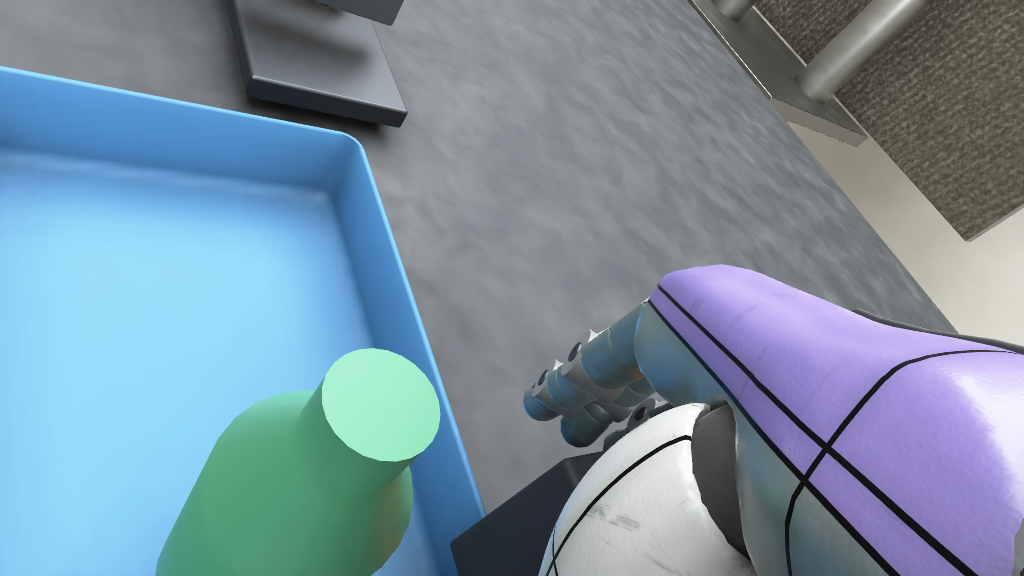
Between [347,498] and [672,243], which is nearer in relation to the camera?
[347,498]

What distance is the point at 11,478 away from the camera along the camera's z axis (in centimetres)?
18.8

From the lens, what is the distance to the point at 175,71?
1.106 ft

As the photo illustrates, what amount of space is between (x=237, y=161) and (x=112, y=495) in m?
0.158

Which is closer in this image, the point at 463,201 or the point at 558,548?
the point at 558,548

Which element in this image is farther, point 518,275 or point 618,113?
point 618,113

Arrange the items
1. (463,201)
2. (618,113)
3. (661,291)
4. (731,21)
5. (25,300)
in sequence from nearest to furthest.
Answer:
(661,291) → (25,300) → (463,201) → (618,113) → (731,21)

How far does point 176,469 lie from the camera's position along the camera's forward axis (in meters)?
0.214

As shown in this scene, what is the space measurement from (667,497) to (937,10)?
149.8cm

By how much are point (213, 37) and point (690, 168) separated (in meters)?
0.461

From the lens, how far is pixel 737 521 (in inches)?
3.16

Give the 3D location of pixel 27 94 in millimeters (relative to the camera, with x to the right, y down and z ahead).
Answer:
(-182, -73, 233)

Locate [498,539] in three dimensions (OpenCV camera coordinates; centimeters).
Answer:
(-0.4, 7.7, 18.9)

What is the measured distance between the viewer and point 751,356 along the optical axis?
0.088 meters

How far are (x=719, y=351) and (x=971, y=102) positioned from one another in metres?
1.397

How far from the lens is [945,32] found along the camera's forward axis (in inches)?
47.20

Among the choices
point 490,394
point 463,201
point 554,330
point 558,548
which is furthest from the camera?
point 463,201

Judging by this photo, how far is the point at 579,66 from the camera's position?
658 millimetres

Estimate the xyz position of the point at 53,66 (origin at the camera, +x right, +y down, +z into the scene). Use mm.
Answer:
(-218, -105, 296)

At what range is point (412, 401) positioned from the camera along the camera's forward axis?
11.2 centimetres

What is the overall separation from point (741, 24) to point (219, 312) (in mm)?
1372

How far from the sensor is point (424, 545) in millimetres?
243

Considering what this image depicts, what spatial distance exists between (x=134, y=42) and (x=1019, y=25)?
139.5 cm
